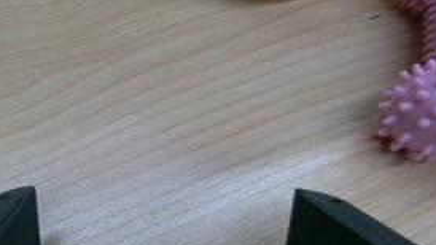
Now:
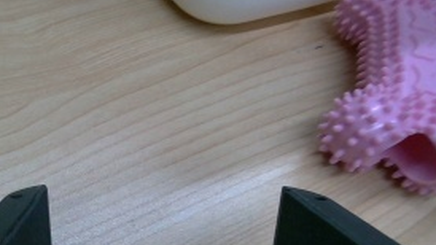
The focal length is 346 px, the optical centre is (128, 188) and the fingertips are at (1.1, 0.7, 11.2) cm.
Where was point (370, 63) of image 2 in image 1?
out of view
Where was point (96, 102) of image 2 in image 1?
[116, 78]
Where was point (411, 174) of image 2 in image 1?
out of view
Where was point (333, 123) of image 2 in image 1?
[399, 101]
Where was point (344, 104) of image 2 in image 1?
[415, 77]
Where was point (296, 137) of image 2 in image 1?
[348, 120]
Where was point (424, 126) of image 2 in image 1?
out of view
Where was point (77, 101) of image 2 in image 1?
[95, 76]
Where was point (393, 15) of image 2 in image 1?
out of view
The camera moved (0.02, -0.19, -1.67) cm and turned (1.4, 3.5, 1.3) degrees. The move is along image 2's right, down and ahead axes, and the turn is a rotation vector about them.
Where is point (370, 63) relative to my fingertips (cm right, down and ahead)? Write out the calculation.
Match in image 1: out of view, so can't triangulate
Depth by eye: about 15.0 cm
Right of the camera = (x - centre x) * depth / focal length = (370 - 128) * 15.0 / 346 = 10.5 cm
Down from the camera = (y - centre y) * depth / focal length = (63 - 188) * 15.0 / 346 = -5.4 cm
From the fingertips = (right, down, depth) - fingertips = (10.5, -5.4, 15.0) - (1.1, 0.7, 11.2) = (9.4, -6.1, 3.8) cm
Would the fingertips close on that exact spot? no
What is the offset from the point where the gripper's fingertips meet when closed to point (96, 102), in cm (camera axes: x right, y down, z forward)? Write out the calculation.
Match in image 1: (116, 78)
Lens distortion: small
Corrected for the turn = (116, 78) rotated by (-1.4, -3.5, -1.3) degrees = (93, 87)
Disparity in y = 87 - 102 = -15 px
Pixels from centre = 87 - 188 = -101 px
Depth = (focal length * move down - pixels from centre * move ahead) / disparity = (346 * (-0.19) - (-101) * (-1.67)) / (-15) = (-65.74 - 168.67) / (-15) = -234.41 / (-15) = 15.6 cm
Right of the camera = (x - centre x) * depth / focal length = (96 - 128) * 15.6 / 346 = -1.4 cm
Down from the camera = (y - centre y) * depth / focal length = (102 - 188) * 15.6 / 346 = -3.9 cm
From the fingertips = (right, down, depth) - fingertips = (-1.4, -3.9, 15.6) - (1.1, 0.7, 11.2) = (-2.5, -4.6, 4.4) cm
Would the fingertips close on that exact spot? no
